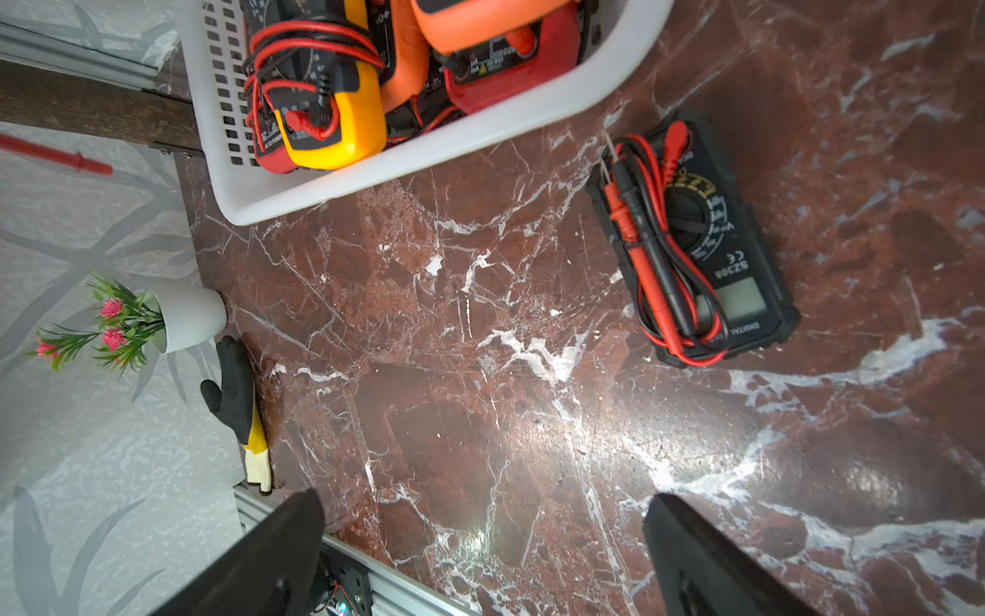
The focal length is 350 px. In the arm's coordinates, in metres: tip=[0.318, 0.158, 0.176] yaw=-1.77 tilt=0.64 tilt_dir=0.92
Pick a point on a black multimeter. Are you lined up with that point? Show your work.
Black multimeter: at (716, 232)
Going straight down, the gripper lands at: (623, 345)
Gap right in the picture ≈ 0.044 m
Gap up in the picture ≈ 0.070 m
Picture right, in the arm's axes = (cos(yaw), sin(yaw)) = (cos(-1.77), sin(-1.77)) = (-0.198, -0.980)
Picture up, in the arm's axes = (-sin(yaw), cos(yaw)) = (0.980, -0.198)
Move = gap right × picture right + gap up × picture up = 0.044 × (-0.198, -0.980) + 0.070 × (0.980, -0.198) = (0.060, -0.057) m
Target = tip + move = (0.318, 0.158) + (0.060, -0.057) = (0.378, 0.101) m
Length of the move = √(0.060² + (-0.057)²) = 0.083 m
Lined up (within 0.02 m)? 0.083 ≥ 0.02, so no
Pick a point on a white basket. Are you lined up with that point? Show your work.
White basket: at (210, 24)
Going straight down, the gripper lands at: (623, 345)
Gap right in the picture ≈ -0.322 m
Gap up in the picture ≈ 0.226 m
Picture right, in the arm's axes = (cos(yaw), sin(yaw)) = (cos(-1.77), sin(-1.77)) = (-0.198, -0.980)
Picture up, in the arm's axes = (-sin(yaw), cos(yaw)) = (0.980, -0.198)
Move = gap right × picture right + gap up × picture up = -0.322 × (-0.198, -0.980) + 0.226 × (0.980, -0.198) = (0.285, 0.271) m
Target = tip + move = (0.318, 0.158) + (0.285, 0.271) = (0.603, 0.429) m
Length of the move = √(0.285² + 0.271²) = 0.393 m
Lined up (within 0.02 m)? 0.393 ≥ 0.02, so no
